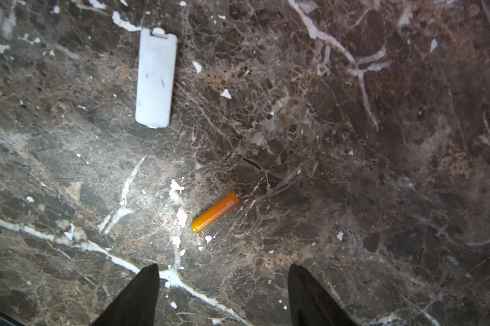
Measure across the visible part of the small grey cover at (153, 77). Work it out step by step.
Real size ≈ 2.6 cm
Edges: (137, 76), (173, 79)
Size in pixels = √((173 − 137)² + (79 − 76)²) = 36 px
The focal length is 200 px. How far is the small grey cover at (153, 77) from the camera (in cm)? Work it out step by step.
Depth = focal length × real size ÷ size in pixels = 200 × 2.6 ÷ 36 = 14.4 cm
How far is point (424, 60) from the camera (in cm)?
15.5
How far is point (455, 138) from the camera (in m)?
0.17
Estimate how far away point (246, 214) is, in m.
0.17
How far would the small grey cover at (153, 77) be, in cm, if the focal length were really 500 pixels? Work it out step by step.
Depth = focal length × real size ÷ size in pixels = 500 × 2.6 ÷ 36 = 36.1 cm
